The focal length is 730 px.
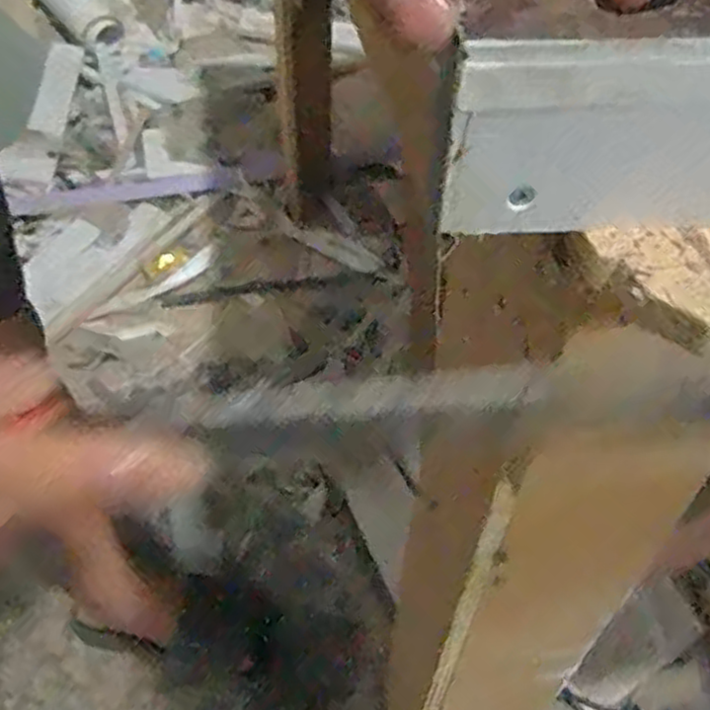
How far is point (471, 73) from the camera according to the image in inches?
6.53

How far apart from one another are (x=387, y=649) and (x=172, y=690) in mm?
268

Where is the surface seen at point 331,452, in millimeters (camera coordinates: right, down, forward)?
(-34, 144, 1097)

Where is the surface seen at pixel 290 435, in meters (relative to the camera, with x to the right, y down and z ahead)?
(-0.094, 0.120, 1.108)

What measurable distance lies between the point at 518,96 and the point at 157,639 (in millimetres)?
909

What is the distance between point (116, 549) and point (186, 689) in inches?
7.80

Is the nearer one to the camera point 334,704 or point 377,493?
point 334,704

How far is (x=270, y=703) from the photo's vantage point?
904 mm

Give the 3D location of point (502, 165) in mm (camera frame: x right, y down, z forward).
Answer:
(39, -50, 188)

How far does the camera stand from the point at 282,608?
3.255ft

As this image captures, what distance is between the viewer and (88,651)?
3.052ft

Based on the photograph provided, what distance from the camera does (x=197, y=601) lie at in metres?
0.971

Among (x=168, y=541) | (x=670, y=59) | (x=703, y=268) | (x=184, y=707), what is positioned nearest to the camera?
(x=670, y=59)

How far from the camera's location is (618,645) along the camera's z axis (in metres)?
0.908

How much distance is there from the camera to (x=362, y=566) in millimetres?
1027

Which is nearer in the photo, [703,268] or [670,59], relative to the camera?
[670,59]

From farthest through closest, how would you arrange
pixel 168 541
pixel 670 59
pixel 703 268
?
pixel 168 541 > pixel 703 268 > pixel 670 59

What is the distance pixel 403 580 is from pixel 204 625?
0.266m

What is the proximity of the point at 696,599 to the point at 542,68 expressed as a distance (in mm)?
939

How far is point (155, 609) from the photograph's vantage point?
95.2 cm

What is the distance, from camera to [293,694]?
914mm

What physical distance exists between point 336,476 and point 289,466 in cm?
7.0
